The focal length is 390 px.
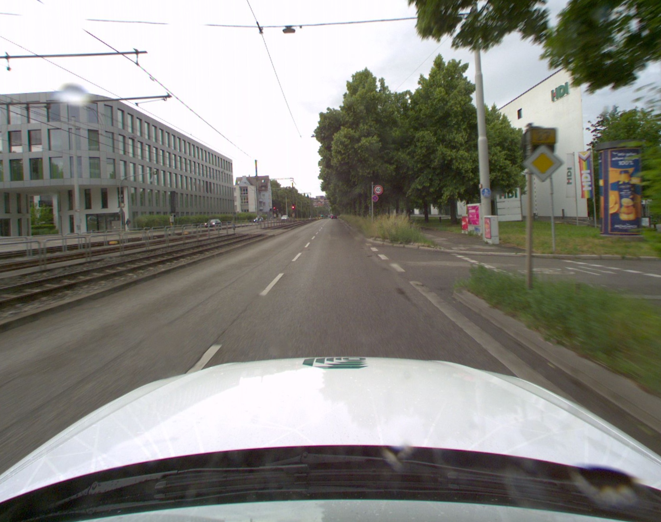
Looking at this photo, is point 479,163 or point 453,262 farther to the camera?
point 479,163

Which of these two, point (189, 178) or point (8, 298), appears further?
point (189, 178)

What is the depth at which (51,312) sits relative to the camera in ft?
21.3

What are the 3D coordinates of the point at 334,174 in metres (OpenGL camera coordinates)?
(0.40, 8.69, -37.95)

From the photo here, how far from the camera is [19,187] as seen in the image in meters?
46.8

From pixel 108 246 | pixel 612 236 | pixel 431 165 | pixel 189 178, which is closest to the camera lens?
pixel 612 236

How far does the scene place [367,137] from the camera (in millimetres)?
27338

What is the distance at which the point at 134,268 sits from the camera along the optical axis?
12520mm

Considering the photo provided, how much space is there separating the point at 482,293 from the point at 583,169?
33.4 m

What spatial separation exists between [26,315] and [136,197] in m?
55.8

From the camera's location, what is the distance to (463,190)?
3008 centimetres

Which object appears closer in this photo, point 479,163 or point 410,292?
point 410,292

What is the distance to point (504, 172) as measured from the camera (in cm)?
2721

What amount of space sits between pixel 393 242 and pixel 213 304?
1306 centimetres

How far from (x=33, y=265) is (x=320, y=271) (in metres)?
10.4

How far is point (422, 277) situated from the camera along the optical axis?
9.35 m

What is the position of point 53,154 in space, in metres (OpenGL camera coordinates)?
(-34.27, 13.00, -46.19)

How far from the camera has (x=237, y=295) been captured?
7.66m

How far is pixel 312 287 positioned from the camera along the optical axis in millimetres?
8296

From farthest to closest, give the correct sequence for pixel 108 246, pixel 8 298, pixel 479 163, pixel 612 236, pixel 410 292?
pixel 479 163, pixel 108 246, pixel 612 236, pixel 8 298, pixel 410 292

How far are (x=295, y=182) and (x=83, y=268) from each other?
170ft

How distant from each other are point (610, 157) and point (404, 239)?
893 centimetres

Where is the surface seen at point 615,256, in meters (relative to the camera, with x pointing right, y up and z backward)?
(9.55, 0.20, -13.01)
